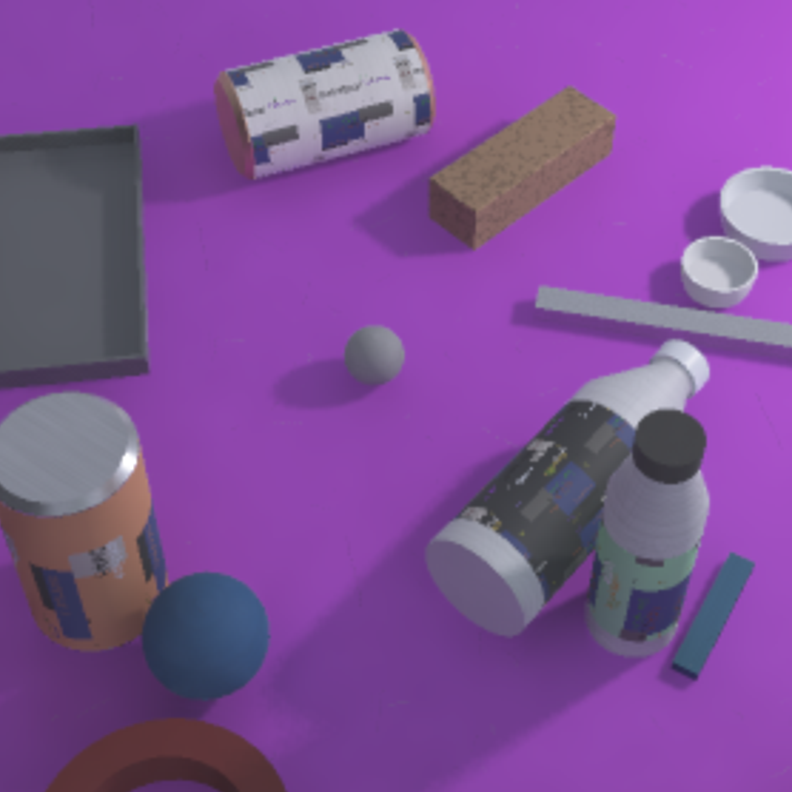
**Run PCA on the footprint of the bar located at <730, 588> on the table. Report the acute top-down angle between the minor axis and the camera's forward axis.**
around 59 degrees

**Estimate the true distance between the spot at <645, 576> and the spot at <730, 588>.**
around 91 millimetres

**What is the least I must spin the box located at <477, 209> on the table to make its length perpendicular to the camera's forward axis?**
around 44 degrees

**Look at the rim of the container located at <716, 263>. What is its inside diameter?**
around 40 millimetres

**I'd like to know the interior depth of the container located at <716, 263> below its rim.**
around 13 millimetres

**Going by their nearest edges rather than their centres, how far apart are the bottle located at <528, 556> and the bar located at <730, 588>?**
around 51 millimetres

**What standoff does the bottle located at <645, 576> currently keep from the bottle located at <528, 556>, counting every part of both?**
around 5 millimetres

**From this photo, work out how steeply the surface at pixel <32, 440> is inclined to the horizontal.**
around 0 degrees

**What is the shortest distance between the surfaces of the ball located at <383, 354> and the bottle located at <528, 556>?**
around 92 millimetres

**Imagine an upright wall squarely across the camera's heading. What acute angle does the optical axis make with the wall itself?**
around 38 degrees

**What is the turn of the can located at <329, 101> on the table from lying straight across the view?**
around 22 degrees

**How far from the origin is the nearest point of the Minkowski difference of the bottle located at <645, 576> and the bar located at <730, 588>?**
around 6 millimetres

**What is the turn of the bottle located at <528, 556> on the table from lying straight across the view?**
around 50 degrees

